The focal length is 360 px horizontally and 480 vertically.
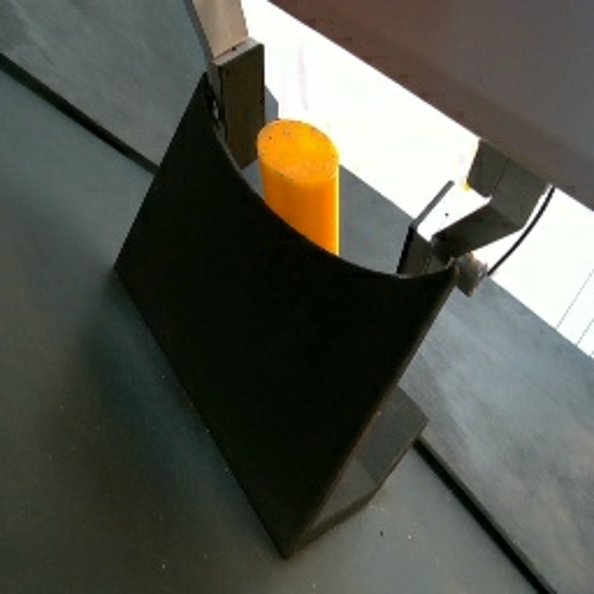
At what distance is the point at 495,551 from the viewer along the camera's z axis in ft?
0.82

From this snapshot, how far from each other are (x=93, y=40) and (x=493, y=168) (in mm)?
366

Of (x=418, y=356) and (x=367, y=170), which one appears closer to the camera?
(x=418, y=356)

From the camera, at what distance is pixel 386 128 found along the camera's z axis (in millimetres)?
596

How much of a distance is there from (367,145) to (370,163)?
2.6cm

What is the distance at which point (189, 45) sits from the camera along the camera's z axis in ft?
1.42

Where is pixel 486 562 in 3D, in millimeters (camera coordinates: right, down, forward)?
(118, 119, 217)

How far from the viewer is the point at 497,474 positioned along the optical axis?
0.928ft

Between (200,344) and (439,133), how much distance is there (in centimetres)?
54.2

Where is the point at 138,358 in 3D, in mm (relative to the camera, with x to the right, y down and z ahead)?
(-52, 15, 124)

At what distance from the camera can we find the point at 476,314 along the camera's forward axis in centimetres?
37.8

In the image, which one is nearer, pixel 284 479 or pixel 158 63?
pixel 284 479

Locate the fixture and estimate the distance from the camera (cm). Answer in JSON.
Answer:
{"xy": [244, 326], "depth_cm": 12.1}

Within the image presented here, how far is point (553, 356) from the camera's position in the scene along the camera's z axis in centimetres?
35.3

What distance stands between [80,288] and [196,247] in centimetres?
4.3

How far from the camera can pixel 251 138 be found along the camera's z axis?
156 mm

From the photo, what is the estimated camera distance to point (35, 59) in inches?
11.22

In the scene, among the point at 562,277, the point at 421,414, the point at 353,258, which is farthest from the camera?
the point at 562,277
